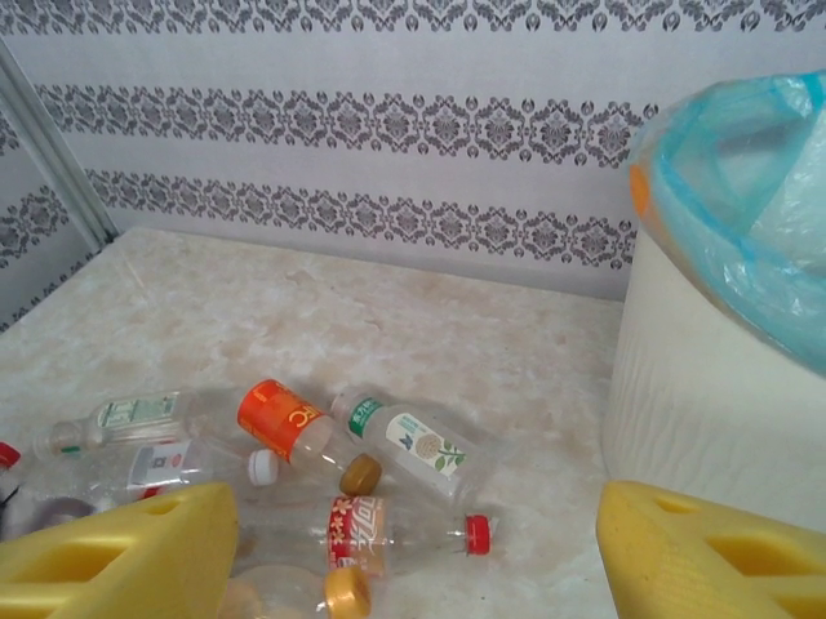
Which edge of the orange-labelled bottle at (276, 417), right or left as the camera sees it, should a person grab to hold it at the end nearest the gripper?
right
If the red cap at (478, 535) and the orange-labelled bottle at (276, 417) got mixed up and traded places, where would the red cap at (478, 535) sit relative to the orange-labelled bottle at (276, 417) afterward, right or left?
left
